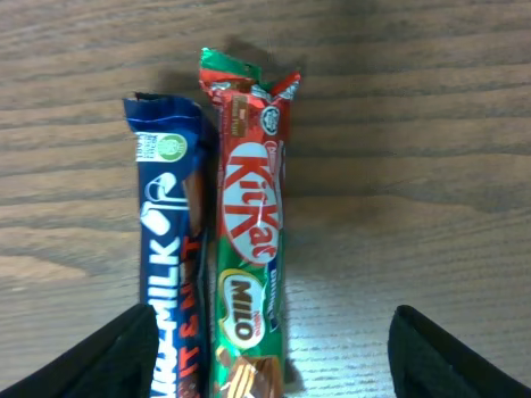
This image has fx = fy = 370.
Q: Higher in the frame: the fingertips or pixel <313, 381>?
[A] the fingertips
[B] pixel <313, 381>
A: [A]
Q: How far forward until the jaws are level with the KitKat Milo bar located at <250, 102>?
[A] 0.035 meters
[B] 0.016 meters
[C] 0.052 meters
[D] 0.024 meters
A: [C]
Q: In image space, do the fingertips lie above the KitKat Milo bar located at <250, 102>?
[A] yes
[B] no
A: [B]
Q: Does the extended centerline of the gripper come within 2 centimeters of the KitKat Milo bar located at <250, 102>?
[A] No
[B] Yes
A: [A]
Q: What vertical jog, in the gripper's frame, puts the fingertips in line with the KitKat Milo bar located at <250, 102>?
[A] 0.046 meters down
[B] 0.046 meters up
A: [B]
